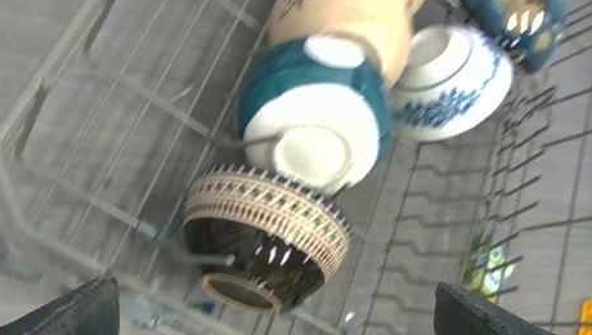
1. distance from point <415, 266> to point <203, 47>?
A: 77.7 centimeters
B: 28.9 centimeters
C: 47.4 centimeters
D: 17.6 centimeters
B
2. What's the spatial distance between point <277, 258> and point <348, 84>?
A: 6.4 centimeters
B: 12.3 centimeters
B
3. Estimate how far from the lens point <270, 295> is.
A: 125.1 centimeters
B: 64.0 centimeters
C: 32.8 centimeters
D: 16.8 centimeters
C
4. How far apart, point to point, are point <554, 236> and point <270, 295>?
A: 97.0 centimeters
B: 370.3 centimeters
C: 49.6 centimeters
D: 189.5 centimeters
C
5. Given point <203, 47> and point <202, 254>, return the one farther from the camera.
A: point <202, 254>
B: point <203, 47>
B
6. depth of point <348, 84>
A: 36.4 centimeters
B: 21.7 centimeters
A
